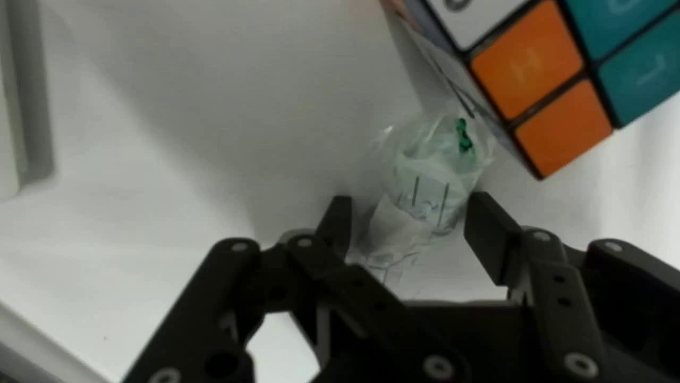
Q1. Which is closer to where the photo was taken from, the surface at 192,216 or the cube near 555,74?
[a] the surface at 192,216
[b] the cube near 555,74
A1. b

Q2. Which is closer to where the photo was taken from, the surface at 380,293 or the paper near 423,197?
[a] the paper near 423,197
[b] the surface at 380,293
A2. b

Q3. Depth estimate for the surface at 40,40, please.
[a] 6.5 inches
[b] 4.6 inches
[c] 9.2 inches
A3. b

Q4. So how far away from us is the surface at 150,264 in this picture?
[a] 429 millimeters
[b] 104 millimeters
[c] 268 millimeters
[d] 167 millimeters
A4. d

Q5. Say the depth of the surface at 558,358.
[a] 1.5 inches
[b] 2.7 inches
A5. b

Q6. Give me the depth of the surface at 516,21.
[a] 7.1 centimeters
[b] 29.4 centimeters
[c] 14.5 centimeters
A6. a

